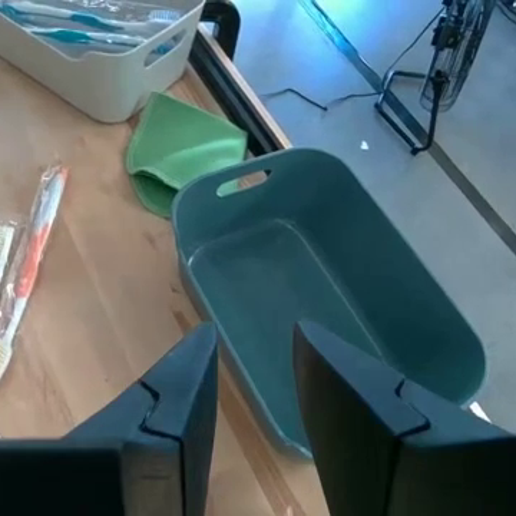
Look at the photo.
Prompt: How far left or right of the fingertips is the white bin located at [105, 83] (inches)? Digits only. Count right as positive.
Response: -4.1

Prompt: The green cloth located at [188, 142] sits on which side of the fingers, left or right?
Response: left

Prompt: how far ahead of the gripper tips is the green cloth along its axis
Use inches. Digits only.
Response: 12.8

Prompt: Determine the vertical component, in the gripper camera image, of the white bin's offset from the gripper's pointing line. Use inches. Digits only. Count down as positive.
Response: -2.2

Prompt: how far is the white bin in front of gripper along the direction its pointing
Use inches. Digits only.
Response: 12.1

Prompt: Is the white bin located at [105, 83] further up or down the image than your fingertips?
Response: up

